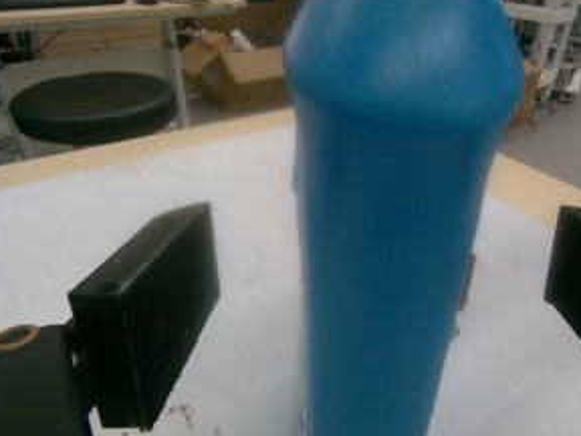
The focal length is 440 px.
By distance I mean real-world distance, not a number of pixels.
The point at (428, 202) and the point at (222, 37) are 224.7 cm apart.
The point at (206, 398) and the point at (233, 158) are 24.7 cm apart.
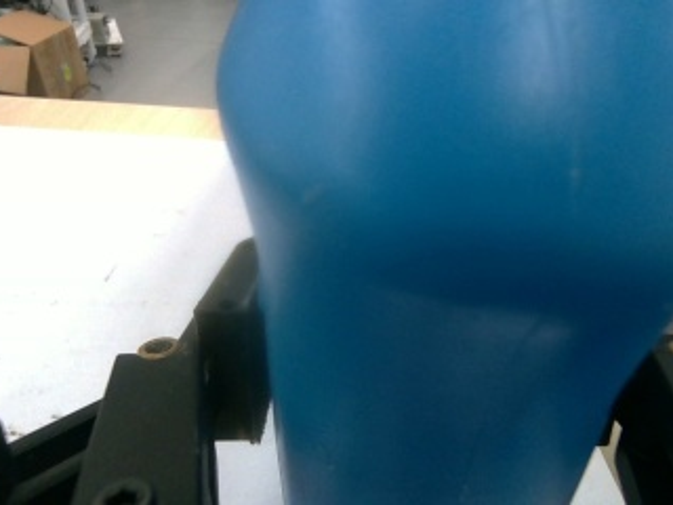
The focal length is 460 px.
The point at (146, 405) and the point at (238, 318) are 1.9 cm apart.
The point at (171, 400) and the point at (139, 26) are 374.8 cm apart.
